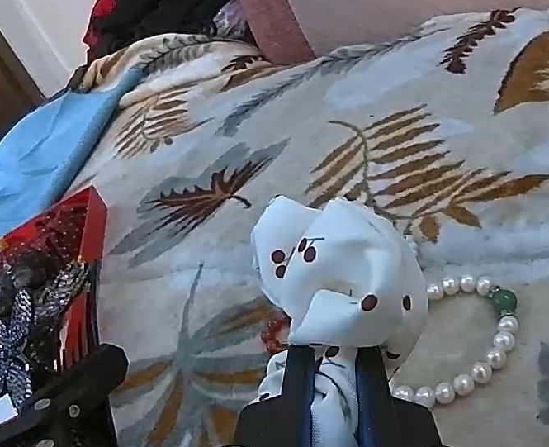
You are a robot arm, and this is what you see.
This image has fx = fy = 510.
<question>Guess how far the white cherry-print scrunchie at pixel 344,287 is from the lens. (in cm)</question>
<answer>about 11.0cm</answer>
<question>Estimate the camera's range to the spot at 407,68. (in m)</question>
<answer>about 0.431m</answer>
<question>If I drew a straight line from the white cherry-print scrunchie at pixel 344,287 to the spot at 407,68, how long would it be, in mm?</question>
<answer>about 370mm</answer>
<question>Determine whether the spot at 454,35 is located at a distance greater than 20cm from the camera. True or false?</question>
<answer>true</answer>
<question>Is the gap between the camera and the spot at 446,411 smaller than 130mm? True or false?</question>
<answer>false</answer>
